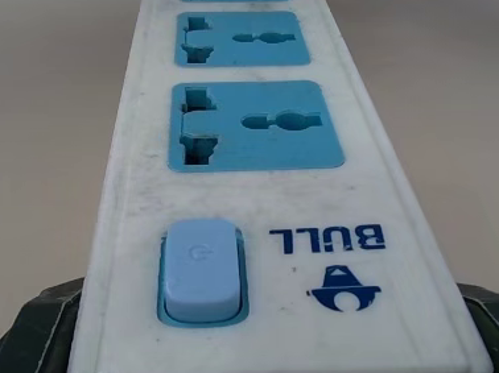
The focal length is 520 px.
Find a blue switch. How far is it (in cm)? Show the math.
Pixel: (202, 286)
Edges: (162, 273), (239, 269)
Apparent size = √((239 - 162)² + (273 - 269)²) = 77 px
Real size ≈ 1.0 cm
Distance from the camera = focal length · real size / apparent size = 520 · 1.0 / 77 = 6.8 cm
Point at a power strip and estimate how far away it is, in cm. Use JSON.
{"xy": [275, 326], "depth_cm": 6.9}
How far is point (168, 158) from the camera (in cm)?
9.5
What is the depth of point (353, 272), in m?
0.07
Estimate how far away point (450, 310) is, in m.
0.07
